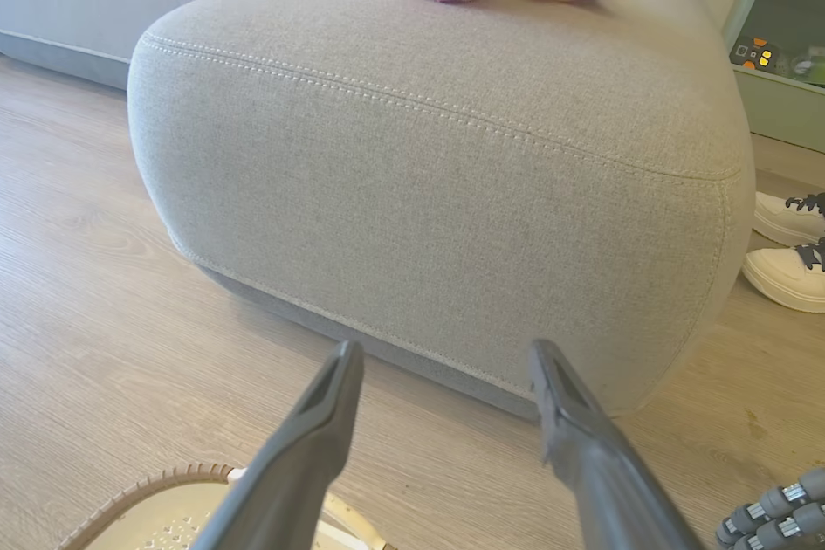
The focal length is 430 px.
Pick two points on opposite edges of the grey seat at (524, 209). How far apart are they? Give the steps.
Actual size ≈ 54.9 cm
Edges: (156, 209), (753, 209)
Size in pixels = 753 - 156 = 597 px
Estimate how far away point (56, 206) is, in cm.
69.8
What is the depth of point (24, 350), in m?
0.50
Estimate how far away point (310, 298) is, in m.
0.44
